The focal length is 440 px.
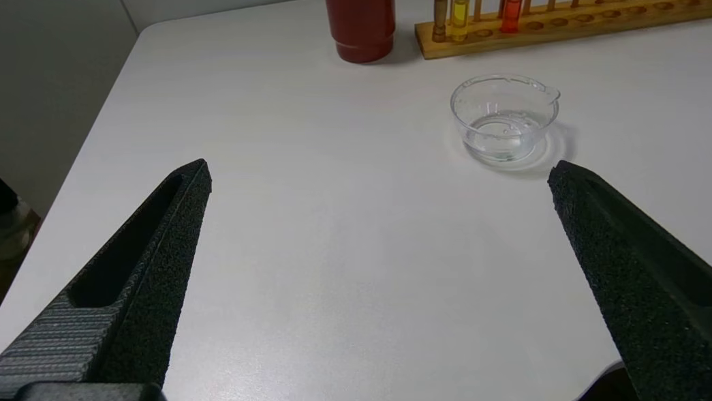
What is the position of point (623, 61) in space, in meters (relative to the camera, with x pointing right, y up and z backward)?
(0.274, 0.143, -0.450)

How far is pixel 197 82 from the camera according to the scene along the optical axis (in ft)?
1.70

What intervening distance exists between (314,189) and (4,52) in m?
0.65

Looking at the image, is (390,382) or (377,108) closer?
(390,382)

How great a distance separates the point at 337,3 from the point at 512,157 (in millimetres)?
247

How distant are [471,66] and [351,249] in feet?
0.87

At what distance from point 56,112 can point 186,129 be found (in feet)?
1.63

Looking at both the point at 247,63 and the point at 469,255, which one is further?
the point at 247,63

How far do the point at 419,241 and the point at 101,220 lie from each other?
11.21 inches

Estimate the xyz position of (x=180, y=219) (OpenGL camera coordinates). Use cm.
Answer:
(-4.0, -0.4, -10.0)

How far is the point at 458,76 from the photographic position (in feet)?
1.54

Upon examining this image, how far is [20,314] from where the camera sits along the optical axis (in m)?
0.34

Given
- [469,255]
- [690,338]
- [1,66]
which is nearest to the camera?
[690,338]

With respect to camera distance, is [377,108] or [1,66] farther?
[1,66]

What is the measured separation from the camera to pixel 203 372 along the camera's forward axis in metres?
0.29

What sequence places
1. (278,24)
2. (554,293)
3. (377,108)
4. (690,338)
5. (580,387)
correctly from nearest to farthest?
(690,338) → (580,387) → (554,293) → (377,108) → (278,24)

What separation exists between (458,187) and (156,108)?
35.1 cm

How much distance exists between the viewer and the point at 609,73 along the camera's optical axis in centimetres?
43.9

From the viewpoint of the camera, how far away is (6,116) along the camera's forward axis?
77.5cm

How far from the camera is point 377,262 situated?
329 millimetres

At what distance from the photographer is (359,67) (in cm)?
49.8

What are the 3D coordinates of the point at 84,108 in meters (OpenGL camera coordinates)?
(-0.494, 0.168, -0.778)

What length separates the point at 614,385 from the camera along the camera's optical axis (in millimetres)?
258
